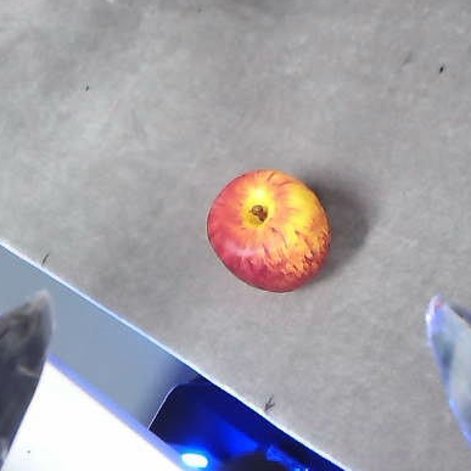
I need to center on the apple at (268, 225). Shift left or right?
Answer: right
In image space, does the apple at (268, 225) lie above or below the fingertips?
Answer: above
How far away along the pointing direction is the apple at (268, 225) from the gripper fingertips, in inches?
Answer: roughly 6.8 in
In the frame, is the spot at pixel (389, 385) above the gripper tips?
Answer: no
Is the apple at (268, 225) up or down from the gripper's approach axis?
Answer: down
